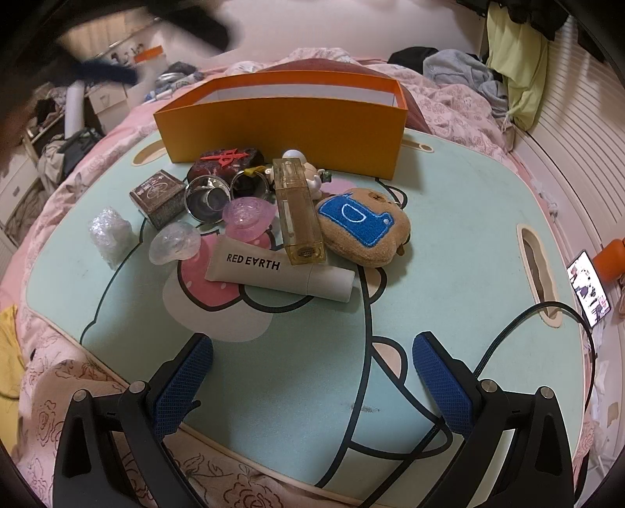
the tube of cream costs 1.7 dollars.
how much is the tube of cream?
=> 1.7 dollars
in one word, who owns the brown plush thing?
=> unknown
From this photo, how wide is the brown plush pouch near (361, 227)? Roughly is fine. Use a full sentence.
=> Edge to edge, the brown plush pouch near (361, 227) spans 52 mm.
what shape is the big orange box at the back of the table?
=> it's a long rectangle.
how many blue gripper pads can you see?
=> there are two blue gripper pads.
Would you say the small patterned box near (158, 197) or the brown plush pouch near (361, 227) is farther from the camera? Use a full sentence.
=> Comparing the small patterned box near (158, 197) with the brown plush pouch near (361, 227), the object at greater depth is the small patterned box.
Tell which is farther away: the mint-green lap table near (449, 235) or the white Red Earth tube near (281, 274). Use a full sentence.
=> Between the white Red Earth tube near (281, 274) and the mint-green lap table near (449, 235), the one that lies farther from the camera is the mint-green lap table.
